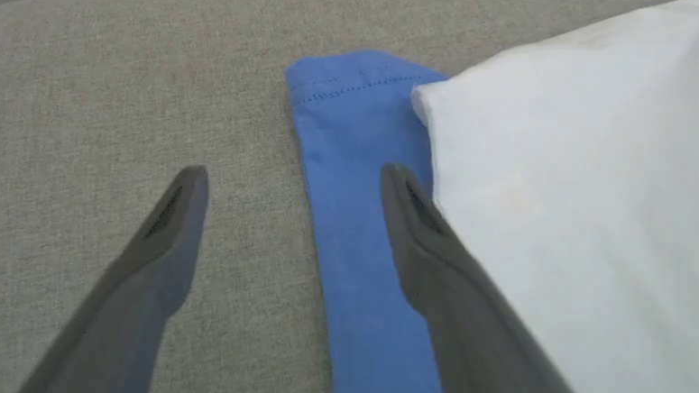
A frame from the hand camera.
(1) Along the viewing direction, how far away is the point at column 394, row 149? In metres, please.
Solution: 0.175 m.
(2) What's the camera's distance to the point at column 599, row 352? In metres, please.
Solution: 0.159 m.
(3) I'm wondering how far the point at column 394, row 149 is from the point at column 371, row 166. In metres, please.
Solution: 0.012 m.
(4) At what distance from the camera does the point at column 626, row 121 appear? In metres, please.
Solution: 0.187 m.
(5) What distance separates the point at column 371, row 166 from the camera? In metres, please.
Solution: 0.173 m.
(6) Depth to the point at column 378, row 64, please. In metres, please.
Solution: 0.184 m.
